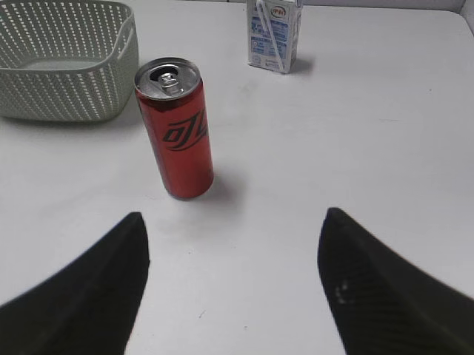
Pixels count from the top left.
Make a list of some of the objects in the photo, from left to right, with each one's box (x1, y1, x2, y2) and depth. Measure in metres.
gray plastic basket: [0, 0, 138, 121], 0.554 m
red soda can: [135, 58, 213, 199], 0.282 m
drink carton: [247, 0, 302, 73], 0.465 m

